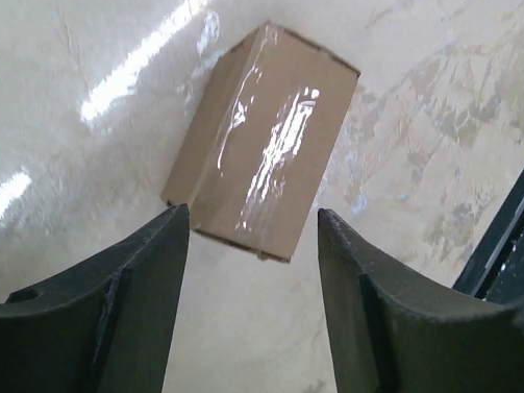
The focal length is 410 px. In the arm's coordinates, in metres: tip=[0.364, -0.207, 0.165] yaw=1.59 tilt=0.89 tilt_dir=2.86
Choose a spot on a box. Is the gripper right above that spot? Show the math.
Box: at (248, 170)
Going straight down, the gripper lands at: (219, 198)
Offset right in the picture: about 0.014 m
Offset up in the picture: about 0.014 m
Picture right, in the arm's axes = (cos(yaw), sin(yaw)) = (cos(1.59), sin(1.59)) = (-0.019, 1.000)
Picture up, in the arm's axes = (-sin(yaw), cos(yaw)) = (-1.000, -0.019)
Move = offset right * picture right + offset up * picture up = 0.014 * (-0.019, 1.000) + 0.014 * (-1.000, -0.019) = (-0.014, 0.014) m
Goal = tip + move = (0.364, -0.207) + (-0.014, 0.014) = (0.350, -0.193) m
Length of the move = sqrt((-0.014)^2 + 0.014^2) = 0.01980 m
Lined up (within 0.02 m)? 0.01980 < 0.02, so yes
